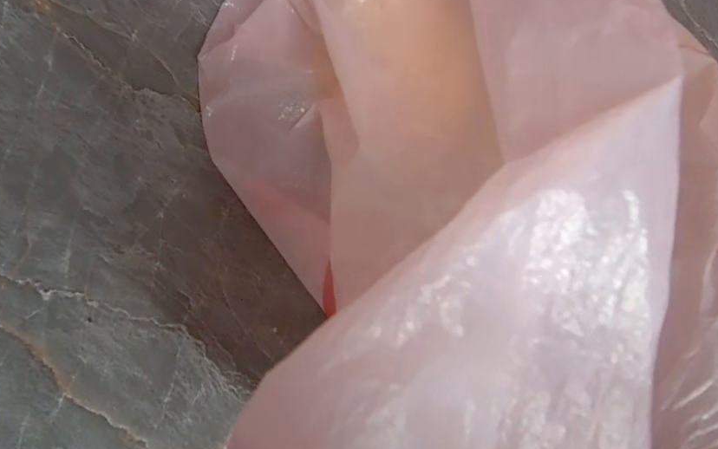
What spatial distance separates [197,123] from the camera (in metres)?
0.221

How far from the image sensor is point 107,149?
19.8 cm

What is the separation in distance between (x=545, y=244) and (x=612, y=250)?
0.046 ft

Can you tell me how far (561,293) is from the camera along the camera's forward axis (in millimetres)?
115

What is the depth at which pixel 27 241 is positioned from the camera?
17.8 centimetres

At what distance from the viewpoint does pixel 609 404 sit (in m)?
0.127

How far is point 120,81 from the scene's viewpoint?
0.667 ft

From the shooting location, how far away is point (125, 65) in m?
0.205

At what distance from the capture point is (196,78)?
0.731ft

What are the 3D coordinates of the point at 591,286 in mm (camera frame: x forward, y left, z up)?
(117, -40, -10)

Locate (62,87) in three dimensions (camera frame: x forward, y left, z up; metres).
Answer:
(0.190, 0.106, 0.046)

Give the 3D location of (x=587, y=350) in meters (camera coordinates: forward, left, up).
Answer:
(0.121, -0.040, -0.021)

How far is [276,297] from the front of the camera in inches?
9.20
